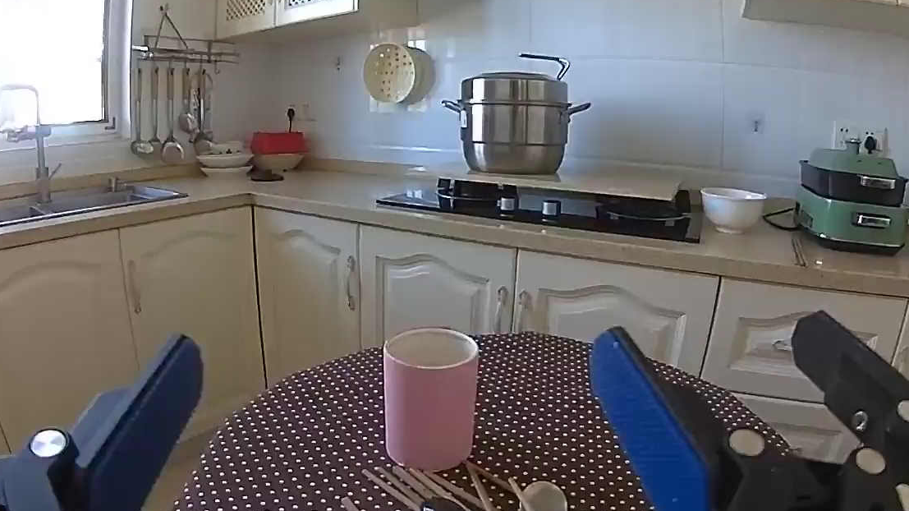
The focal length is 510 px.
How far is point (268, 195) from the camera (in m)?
1.396
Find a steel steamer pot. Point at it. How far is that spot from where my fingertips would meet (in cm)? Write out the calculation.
Where the fingertips would meet: pixel (393, 330), depth ~ 13.1 cm
Steel steamer pot: pixel (514, 124), depth ~ 117.2 cm
Forward = object depth - fingertip depth = 117.2 - 13.1 = 104.1 cm
Right of the fingertips ~ 28.5 cm
Down from the fingertips ~ -21.0 cm
Distance = sqrt(forward**2 + right**2 + down**2) = sqrt(104.1**2 + 28.5**2 + (-21.0)**2) = 110.0 cm
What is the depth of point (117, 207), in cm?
117.6
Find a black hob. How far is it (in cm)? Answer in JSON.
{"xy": [539, 207], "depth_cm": 112.1}
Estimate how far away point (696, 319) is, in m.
0.775
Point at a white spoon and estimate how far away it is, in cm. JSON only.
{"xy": [543, 507], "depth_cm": 32.3}
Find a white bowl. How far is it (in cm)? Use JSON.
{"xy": [730, 209], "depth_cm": 86.2}
